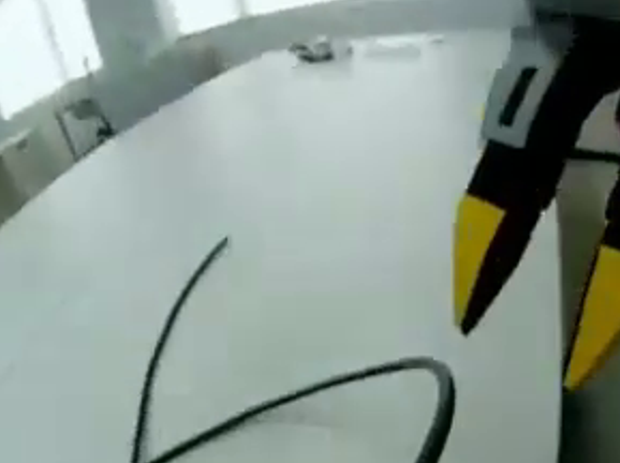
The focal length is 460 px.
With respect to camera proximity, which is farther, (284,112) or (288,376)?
(284,112)

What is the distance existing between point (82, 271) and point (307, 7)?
2366mm

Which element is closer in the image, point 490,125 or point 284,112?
point 490,125

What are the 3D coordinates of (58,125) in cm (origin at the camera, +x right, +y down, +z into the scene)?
(-185.8, -87.4, 296.3)

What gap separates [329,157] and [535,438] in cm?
53.9

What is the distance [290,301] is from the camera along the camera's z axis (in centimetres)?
42.3

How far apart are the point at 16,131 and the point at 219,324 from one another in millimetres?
3286

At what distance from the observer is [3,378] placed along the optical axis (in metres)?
0.45

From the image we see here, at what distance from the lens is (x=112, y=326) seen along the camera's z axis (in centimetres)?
46.8

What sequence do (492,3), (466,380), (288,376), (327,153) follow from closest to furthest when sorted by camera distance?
(466,380), (288,376), (327,153), (492,3)

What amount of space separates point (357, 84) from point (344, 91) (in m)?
0.06

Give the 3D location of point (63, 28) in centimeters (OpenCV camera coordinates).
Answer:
(-188.0, -163.0, 285.2)

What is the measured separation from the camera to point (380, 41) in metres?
1.70

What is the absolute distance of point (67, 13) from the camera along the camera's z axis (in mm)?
2799

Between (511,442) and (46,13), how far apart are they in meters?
3.84

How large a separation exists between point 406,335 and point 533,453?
14.2 cm

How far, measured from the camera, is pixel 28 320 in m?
0.54

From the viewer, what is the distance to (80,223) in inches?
30.86

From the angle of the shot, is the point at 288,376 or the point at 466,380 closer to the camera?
the point at 466,380

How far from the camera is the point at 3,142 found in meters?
2.71

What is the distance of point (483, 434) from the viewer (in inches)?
10.02

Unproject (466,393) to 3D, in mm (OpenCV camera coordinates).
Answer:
(108, 110, 285)

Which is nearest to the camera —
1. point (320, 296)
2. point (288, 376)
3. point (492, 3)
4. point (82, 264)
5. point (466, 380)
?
point (466, 380)
